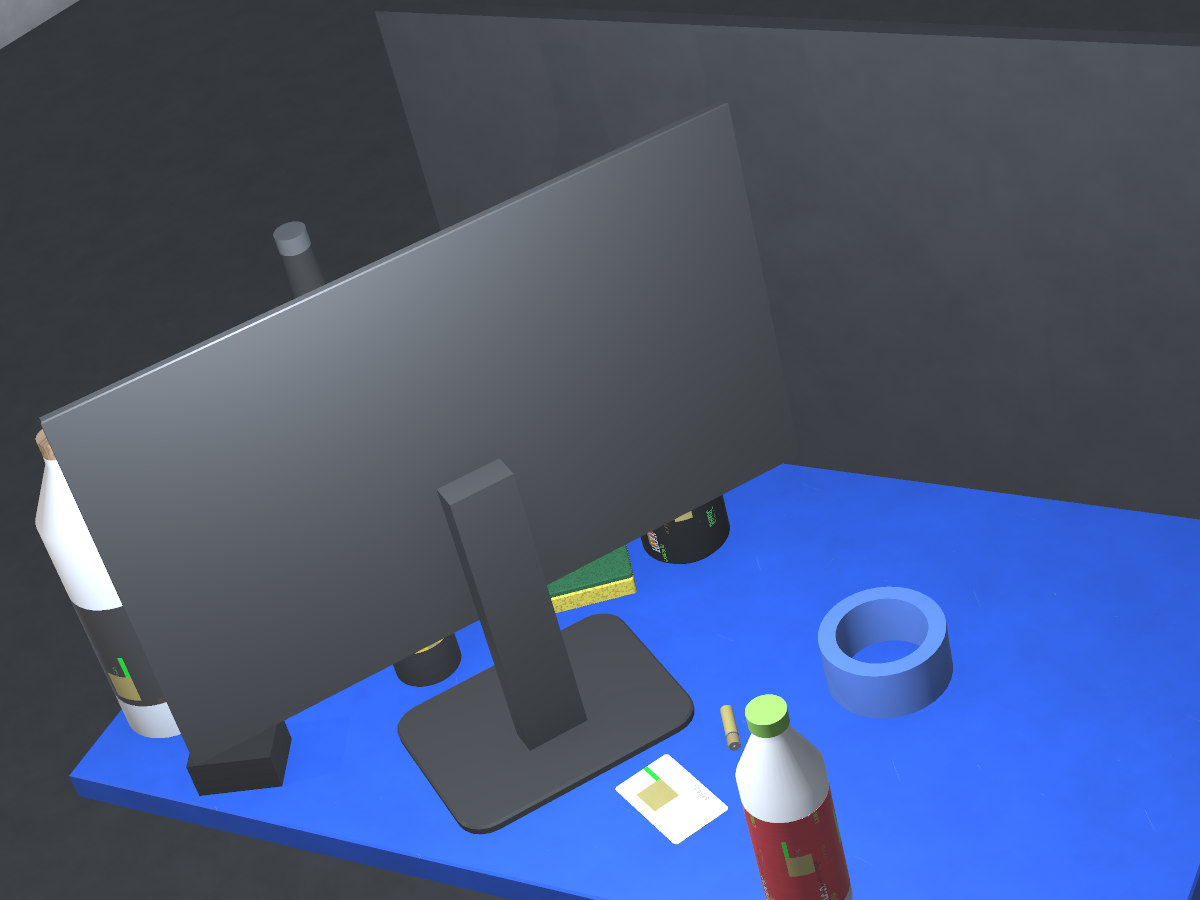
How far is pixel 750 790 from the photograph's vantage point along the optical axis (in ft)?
5.491

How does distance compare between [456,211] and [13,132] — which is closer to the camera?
[456,211]

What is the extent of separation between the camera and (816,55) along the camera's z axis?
2.156 metres

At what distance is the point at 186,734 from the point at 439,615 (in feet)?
0.714

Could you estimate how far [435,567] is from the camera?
184.0 centimetres

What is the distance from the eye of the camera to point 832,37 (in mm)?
2135

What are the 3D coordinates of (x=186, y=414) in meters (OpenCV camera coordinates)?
(-0.293, -0.025, 1.667)

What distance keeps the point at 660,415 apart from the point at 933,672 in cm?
30.2

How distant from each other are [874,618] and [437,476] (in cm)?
40.5

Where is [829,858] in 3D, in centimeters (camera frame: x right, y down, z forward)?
(16.7, 29.8, 171.5)

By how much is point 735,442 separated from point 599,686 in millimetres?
243

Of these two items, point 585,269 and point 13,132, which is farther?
point 13,132

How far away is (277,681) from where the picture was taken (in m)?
1.821

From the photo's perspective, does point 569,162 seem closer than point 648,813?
No

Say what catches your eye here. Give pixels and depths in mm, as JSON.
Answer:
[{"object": "monitor", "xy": [449, 470], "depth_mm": 1801}, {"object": "battery", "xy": [730, 727], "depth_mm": 1919}]

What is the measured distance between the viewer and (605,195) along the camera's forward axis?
1745mm

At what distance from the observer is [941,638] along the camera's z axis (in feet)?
6.213

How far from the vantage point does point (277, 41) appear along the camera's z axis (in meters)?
5.041
